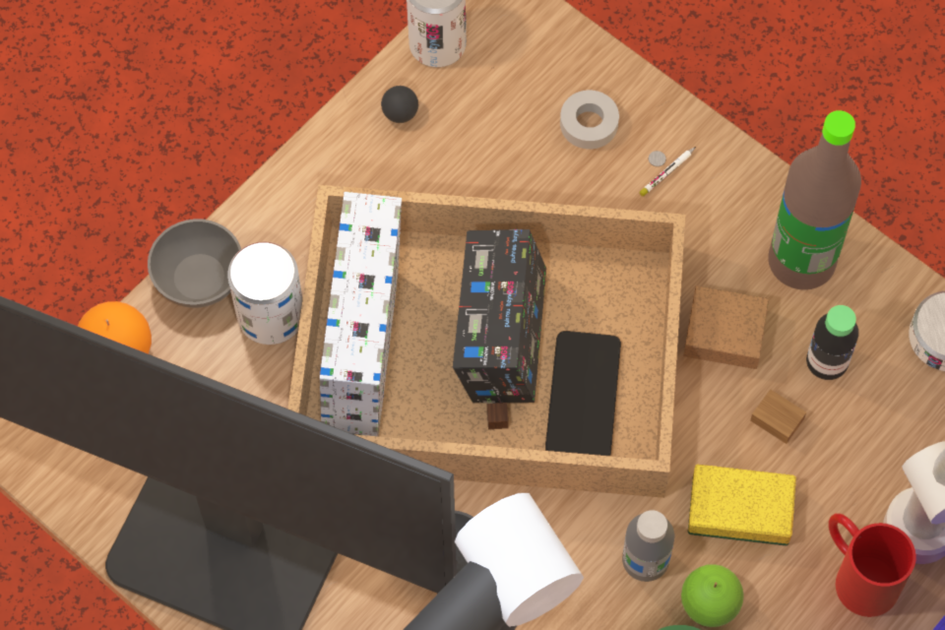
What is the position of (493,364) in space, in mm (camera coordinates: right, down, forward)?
(22, 52, 2422)

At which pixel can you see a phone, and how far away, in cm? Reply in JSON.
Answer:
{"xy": [583, 393], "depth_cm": 250.7}

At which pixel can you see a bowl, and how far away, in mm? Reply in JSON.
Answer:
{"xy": [193, 263], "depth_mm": 2583}

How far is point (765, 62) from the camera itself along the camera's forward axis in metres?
3.466

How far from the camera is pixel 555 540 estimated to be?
6.616 ft

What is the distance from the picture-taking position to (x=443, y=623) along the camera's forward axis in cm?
199.9

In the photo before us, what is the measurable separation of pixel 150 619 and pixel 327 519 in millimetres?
306

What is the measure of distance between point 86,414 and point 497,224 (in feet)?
1.811

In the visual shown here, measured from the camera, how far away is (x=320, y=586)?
2.419 meters

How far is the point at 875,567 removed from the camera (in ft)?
7.972

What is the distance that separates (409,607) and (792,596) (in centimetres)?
39.8

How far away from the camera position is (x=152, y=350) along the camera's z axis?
2.542 meters

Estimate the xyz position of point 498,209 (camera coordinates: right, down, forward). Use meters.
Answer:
(0.028, -0.115, 2.530)

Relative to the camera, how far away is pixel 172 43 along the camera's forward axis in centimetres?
348.4

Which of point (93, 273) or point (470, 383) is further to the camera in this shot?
point (93, 273)

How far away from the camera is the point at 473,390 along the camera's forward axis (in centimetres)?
247.9

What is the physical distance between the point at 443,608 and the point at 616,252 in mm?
691

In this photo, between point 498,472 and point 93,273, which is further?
point 93,273

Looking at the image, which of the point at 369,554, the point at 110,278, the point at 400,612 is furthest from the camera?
the point at 110,278
